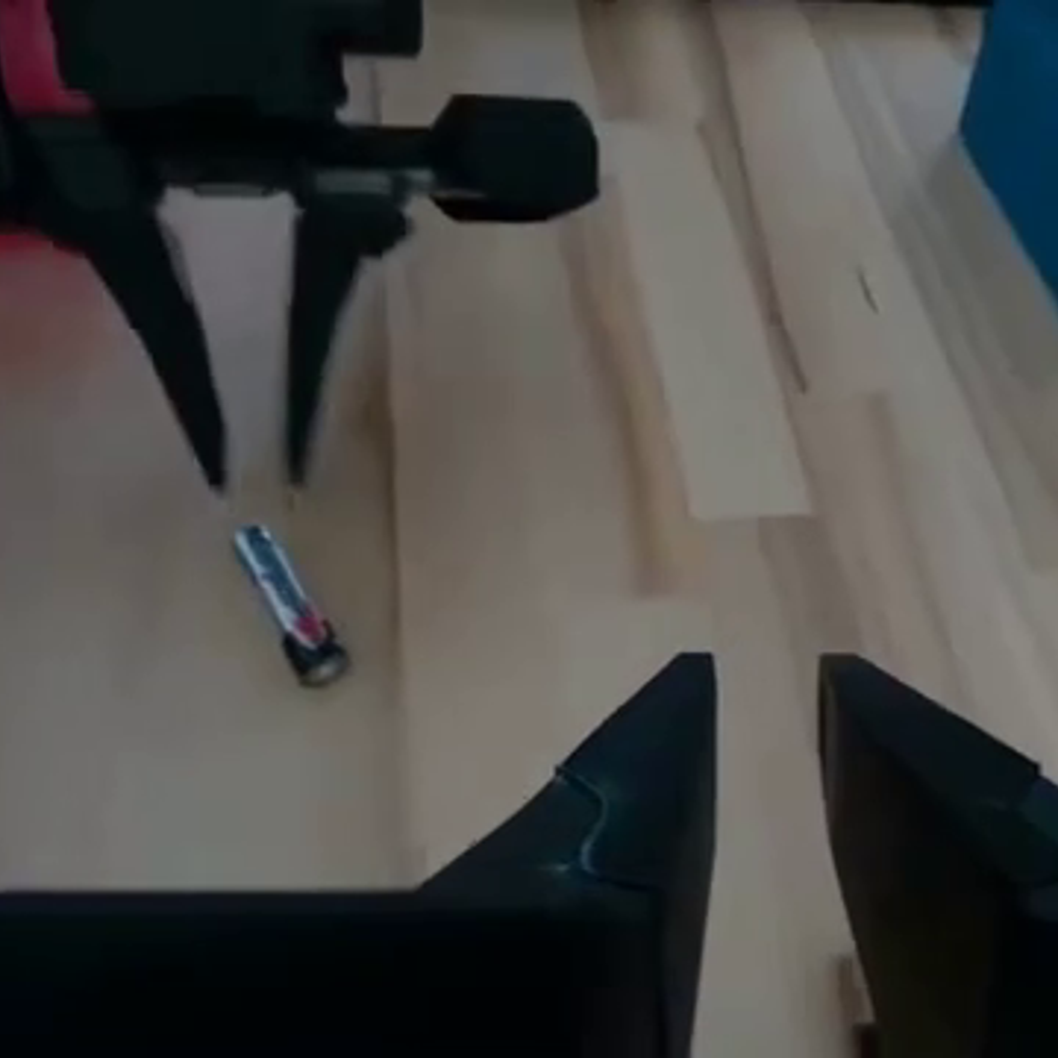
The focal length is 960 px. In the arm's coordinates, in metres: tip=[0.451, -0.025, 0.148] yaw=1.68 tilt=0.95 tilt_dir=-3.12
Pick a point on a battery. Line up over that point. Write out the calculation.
Battery: pixel (307, 636)
Going straight down, the gripper lands at: (639, 948)
Error right in the image ≈ -0.093 m
Error up in the image ≈ 0.074 m
Image right, in the arm's axes = (cos(yaw), sin(yaw)) = (cos(1.68), sin(1.68)) = (-0.109, 0.994)
Image up, in the arm's axes = (-sin(yaw), cos(yaw)) = (-0.994, -0.109)
Move = error right × image right + error up × image up = -0.093 × (-0.109, 0.994) + 0.074 × (-0.994, -0.109) = (-0.063, -0.101) m
New position = tip + move = (0.451, -0.025) + (-0.063, -0.101) = (0.388, -0.126) m
Distance to move = √((-0.063)² + (-0.101)²) = 0.119 m
Already lined up (within 0.02 m)? 0.119 ≥ 0.02, so no
